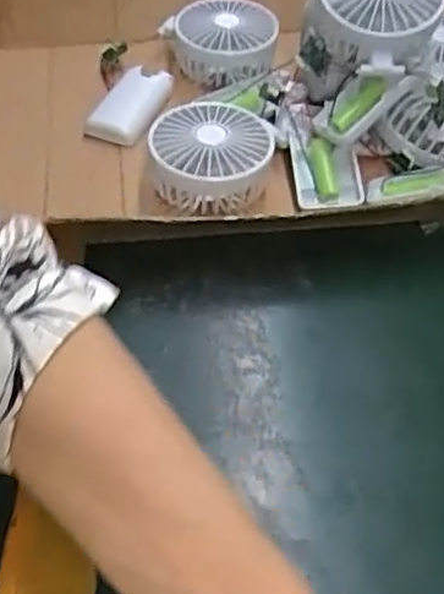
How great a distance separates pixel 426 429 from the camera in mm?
424

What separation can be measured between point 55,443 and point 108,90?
0.410m

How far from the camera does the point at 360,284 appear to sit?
0.502 meters

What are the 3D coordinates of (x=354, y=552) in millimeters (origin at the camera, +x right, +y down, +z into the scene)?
(63, 122, 369)

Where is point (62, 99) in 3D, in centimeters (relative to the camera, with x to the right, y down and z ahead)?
(-13.9, -17.2, 63.6)

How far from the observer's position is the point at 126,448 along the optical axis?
0.283 meters

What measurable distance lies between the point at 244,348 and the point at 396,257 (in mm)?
139

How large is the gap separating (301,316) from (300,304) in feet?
0.038

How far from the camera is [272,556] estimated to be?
0.257 m

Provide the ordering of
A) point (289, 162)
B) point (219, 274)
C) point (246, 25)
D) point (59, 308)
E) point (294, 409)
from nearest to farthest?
point (59, 308)
point (294, 409)
point (219, 274)
point (289, 162)
point (246, 25)

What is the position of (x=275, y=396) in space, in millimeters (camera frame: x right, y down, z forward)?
(30, 56, 430)

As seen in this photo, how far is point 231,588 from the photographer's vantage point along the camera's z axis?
0.826 feet

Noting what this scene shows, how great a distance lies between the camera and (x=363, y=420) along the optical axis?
16.72 inches

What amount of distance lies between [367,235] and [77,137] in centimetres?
27.6

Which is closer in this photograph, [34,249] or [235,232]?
[34,249]

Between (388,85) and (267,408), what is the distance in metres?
0.241

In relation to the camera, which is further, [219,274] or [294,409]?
[219,274]

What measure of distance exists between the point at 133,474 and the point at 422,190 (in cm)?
31.1

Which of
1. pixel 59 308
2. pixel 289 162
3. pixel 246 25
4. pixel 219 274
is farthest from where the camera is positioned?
pixel 246 25

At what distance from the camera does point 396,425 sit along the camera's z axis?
42.4cm

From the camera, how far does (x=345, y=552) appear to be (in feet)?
1.210

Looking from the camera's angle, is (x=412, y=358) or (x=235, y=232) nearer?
(x=412, y=358)

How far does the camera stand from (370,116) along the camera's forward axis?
518 mm
